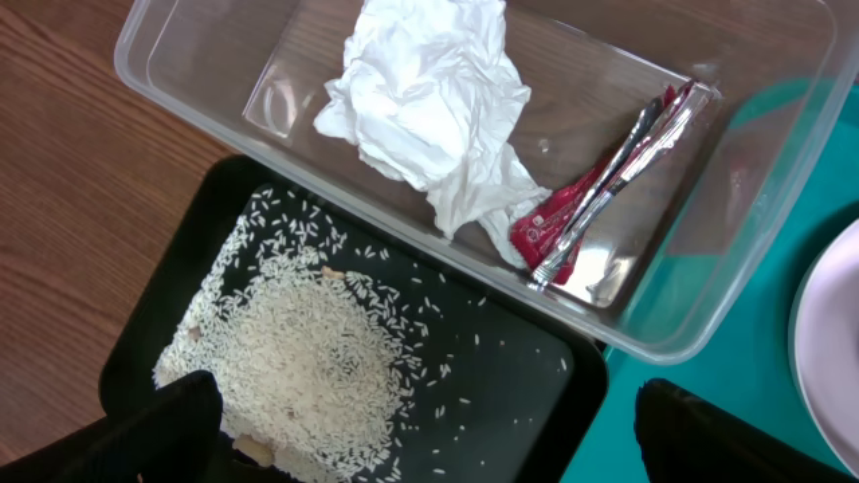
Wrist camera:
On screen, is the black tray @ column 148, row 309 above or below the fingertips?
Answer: above
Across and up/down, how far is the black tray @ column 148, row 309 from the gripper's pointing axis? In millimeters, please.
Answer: 185 mm to the left, then 92 mm down
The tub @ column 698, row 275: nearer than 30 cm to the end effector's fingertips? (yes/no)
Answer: yes
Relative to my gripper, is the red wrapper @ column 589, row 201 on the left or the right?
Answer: right
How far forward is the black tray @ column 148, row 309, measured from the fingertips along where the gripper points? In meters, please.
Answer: 0.165 m
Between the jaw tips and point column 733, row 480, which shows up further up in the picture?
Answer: the jaw tips
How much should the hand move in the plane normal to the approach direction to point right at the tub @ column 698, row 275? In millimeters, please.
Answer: 125 mm to the right, then 30 mm down
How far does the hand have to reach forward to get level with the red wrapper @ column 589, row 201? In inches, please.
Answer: 6.3 in
